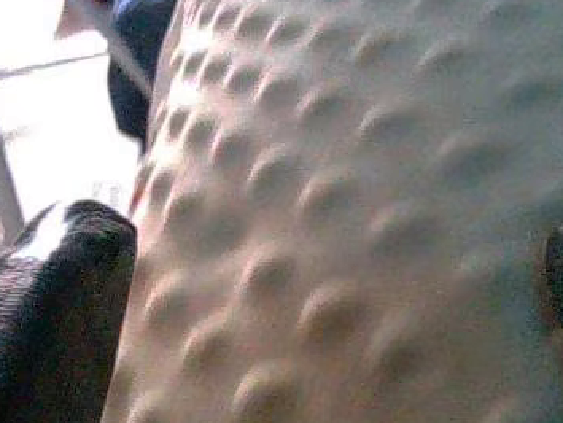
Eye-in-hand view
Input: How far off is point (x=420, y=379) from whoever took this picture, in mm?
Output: 99 mm
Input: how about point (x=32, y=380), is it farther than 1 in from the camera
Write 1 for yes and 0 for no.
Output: 1
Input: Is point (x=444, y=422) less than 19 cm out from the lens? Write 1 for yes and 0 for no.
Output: 1
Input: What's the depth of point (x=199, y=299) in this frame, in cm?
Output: 12.7 cm
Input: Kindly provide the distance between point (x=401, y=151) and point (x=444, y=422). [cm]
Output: 5.6 cm
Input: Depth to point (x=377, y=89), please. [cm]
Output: 14.6 cm
